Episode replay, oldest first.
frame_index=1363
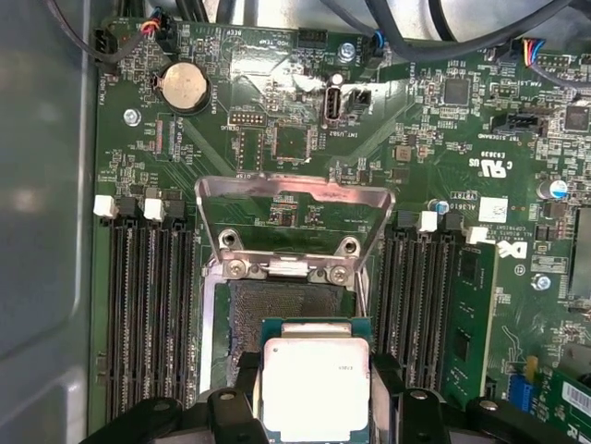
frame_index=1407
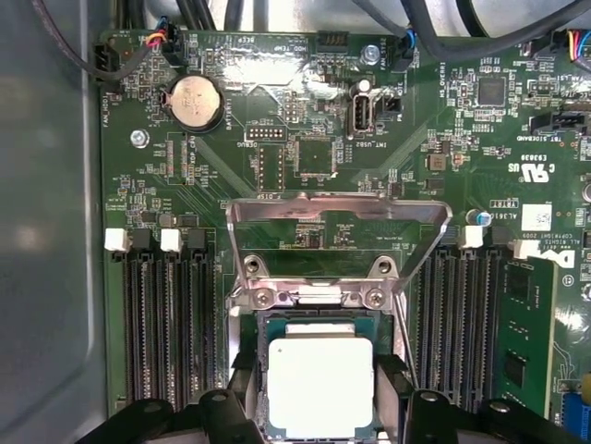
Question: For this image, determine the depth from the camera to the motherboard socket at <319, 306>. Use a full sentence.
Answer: The distance between the lens and the motherboard socket at <319, 306> is 0.155 metres.

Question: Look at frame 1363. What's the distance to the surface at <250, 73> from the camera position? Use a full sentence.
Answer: Relative to the camera, the surface at <250, 73> sits at a depth of 0.166 metres.

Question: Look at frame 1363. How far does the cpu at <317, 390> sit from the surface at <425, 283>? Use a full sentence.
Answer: Measured in 3D, the distance from the surface at <425, 283> to the cpu at <317, 390> is 0.071 metres.

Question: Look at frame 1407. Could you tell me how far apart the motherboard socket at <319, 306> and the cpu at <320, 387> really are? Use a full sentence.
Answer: The direct distance between the motherboard socket at <319, 306> and the cpu at <320, 387> works out to 0.032 metres.

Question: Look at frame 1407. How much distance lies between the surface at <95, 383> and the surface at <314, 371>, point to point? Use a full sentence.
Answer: As the crow flies, the surface at <95, 383> to the surface at <314, 371> is 0.092 metres.

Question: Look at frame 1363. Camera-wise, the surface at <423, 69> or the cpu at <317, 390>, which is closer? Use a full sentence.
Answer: From the camera's viewpoint, the closer of the surface at <423, 69> and the cpu at <317, 390> is the cpu at <317, 390>.

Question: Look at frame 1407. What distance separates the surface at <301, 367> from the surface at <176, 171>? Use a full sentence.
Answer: distance from the surface at <301, 367> to the surface at <176, 171> is roughly 0.095 metres

